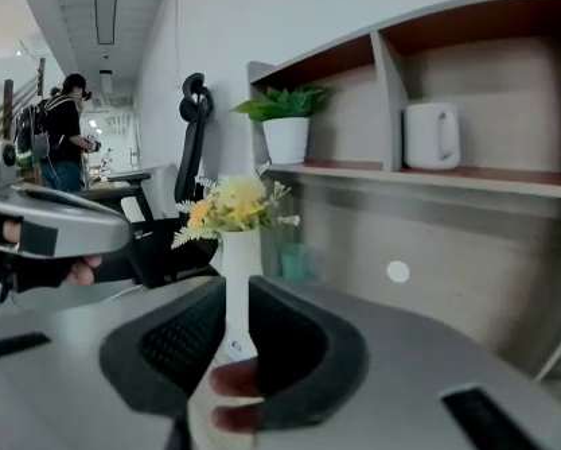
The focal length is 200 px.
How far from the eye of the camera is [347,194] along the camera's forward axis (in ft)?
1.556

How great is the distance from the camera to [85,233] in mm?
97

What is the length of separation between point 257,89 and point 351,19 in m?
0.273

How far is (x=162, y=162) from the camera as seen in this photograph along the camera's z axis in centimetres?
180.2

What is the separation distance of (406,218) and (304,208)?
26.9 centimetres

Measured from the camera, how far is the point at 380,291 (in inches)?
18.88

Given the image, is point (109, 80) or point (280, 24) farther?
point (109, 80)

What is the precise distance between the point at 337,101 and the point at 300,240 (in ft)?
1.291

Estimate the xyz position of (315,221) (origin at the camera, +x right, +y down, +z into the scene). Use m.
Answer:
(0.096, -0.008, 0.570)

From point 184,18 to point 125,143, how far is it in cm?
472.7

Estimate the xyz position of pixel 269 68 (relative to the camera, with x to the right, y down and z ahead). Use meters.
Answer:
(-0.011, -0.397, 0.424)

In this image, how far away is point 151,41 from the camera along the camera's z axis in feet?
4.678

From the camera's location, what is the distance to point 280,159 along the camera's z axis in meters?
0.431

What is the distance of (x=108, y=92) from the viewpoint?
8.012 feet

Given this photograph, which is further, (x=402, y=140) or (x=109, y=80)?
(x=109, y=80)

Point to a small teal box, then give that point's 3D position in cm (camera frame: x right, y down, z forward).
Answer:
(291, 262), at (3.0, 10.0, 56.9)

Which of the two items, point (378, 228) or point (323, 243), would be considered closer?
point (378, 228)

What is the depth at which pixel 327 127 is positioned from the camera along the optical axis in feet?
1.490
